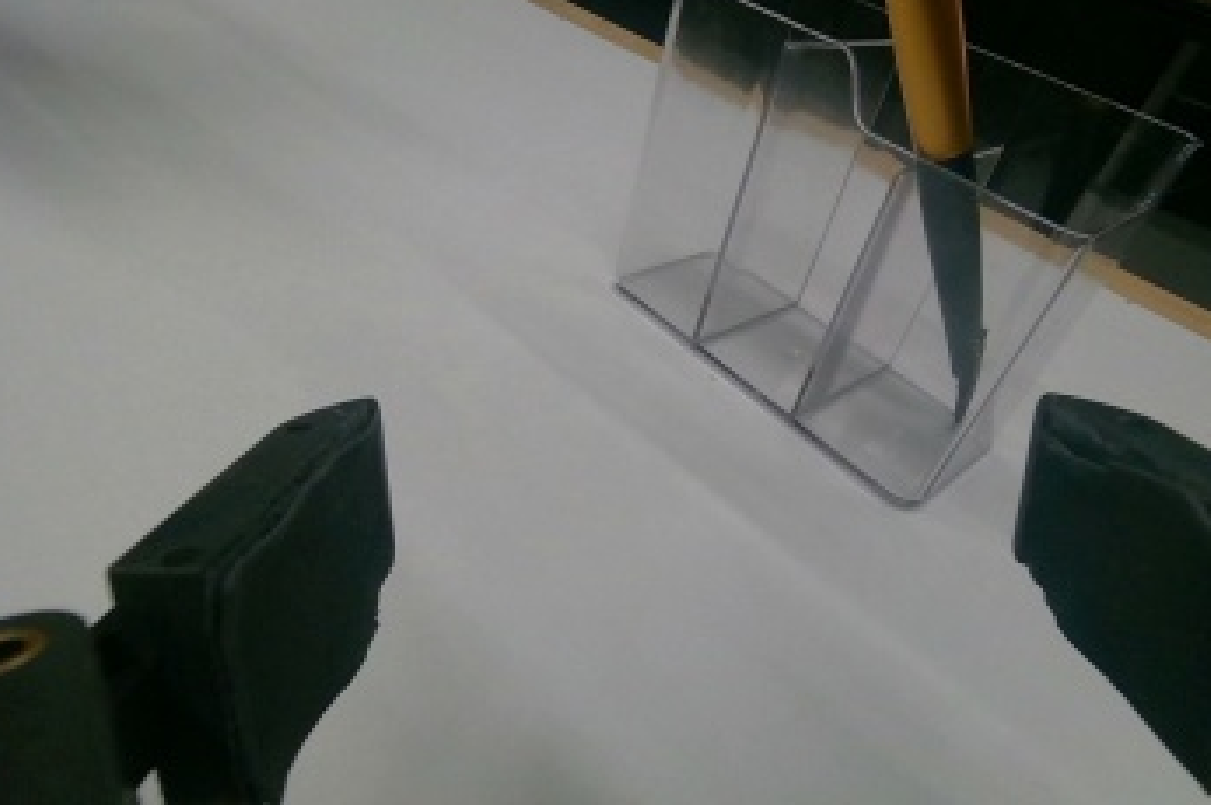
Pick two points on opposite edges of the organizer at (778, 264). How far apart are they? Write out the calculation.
True size ≈ 12.6 cm
Opposite edges: (644, 154), (1056, 321)
Size in the image = √((1056 − 644)² + (321 − 154)²) = 445 px
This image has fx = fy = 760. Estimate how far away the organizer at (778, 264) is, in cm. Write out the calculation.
Depth = focal length × true size / size in the image = 760 × 12.6 / 445 = 21.5 cm
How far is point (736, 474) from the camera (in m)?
0.209
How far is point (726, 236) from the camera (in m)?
0.219
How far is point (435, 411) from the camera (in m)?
0.202
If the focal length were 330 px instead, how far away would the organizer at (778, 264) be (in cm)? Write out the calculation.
Depth = focal length × true size / size in the image = 330 × 12.6 / 445 = 9.3 cm
